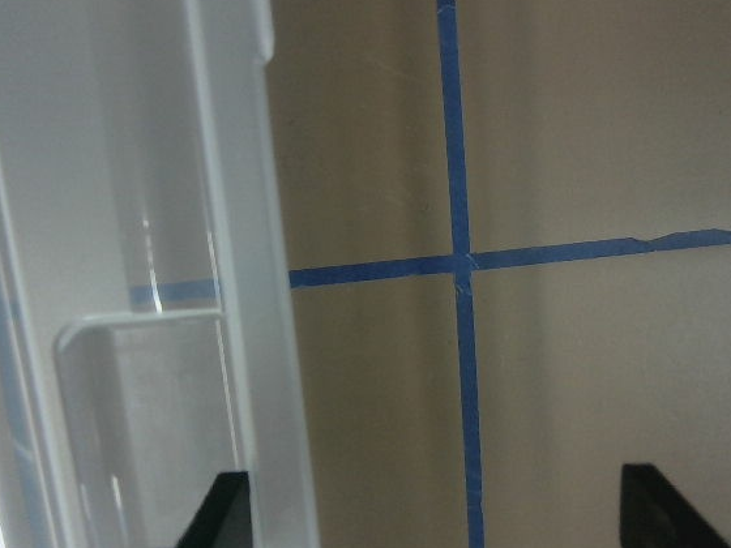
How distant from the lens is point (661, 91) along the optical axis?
33.1cm

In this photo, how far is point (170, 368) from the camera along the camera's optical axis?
33.4 cm

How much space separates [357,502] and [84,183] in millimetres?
231

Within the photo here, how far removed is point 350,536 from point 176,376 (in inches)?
5.47

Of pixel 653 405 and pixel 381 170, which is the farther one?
pixel 653 405

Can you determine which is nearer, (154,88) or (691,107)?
(154,88)

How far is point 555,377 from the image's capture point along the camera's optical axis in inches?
13.98

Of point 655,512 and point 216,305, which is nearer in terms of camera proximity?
point 655,512

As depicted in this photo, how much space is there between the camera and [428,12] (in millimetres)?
313

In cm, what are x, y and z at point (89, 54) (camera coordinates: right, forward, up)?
(-13.6, 30.2, 10.9)

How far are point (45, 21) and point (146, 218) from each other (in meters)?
0.106

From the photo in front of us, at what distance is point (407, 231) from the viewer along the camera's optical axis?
1.090 ft

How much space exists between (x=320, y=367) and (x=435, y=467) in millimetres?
92

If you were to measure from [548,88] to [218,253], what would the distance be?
0.199 metres

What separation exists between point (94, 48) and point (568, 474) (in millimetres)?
353

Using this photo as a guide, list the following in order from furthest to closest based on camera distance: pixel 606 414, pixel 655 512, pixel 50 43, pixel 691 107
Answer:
pixel 606 414
pixel 691 107
pixel 50 43
pixel 655 512

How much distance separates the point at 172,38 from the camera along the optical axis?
11.99 inches

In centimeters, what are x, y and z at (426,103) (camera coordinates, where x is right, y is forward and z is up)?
(3.2, 32.1, 9.1)

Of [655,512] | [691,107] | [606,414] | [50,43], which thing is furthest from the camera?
[606,414]

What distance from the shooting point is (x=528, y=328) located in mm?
348

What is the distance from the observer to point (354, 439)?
1.150ft

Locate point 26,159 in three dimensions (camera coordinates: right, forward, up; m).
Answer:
(-0.169, 0.308, 0.057)

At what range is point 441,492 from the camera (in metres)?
0.361
